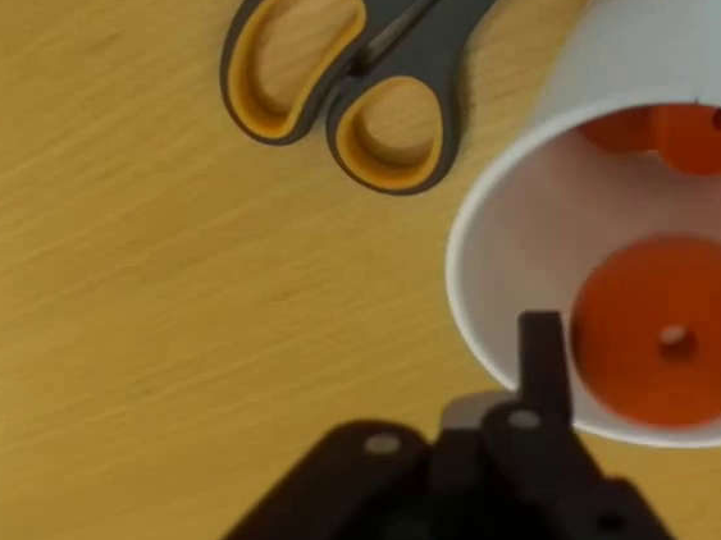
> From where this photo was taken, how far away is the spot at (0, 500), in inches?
19.8 in or so.
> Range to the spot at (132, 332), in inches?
15.6 in.
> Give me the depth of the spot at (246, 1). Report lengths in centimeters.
I'd estimate 27.6 cm.
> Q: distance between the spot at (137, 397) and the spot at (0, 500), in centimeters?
roughly 13.0 cm
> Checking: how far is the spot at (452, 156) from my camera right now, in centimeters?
I'd estimate 29.2 cm.
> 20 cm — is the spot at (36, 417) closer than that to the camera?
no
